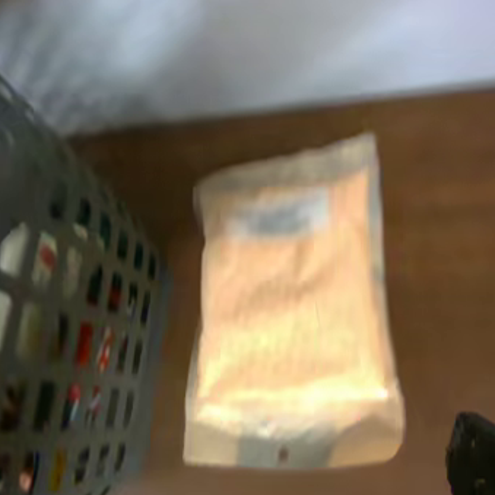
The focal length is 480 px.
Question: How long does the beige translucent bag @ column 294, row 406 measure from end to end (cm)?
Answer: 23.1 centimeters or so.

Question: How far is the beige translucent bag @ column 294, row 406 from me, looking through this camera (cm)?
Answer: That's 32.3 centimeters.

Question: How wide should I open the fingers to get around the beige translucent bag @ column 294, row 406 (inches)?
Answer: About 5.2 inches, judging by the image.

